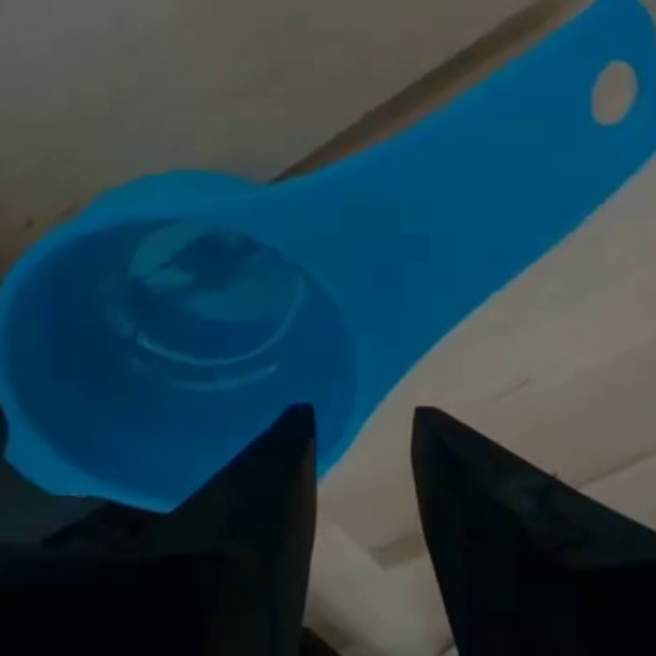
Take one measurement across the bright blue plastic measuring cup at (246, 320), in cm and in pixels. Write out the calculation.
Physical span ≈ 12.9 cm
Edge pixels: (6, 415), (644, 165)
Span in the image = √((644 - 6)² + (415 - 165)²) = 685 px
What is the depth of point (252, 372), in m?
0.15
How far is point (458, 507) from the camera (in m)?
0.08
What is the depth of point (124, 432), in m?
0.14
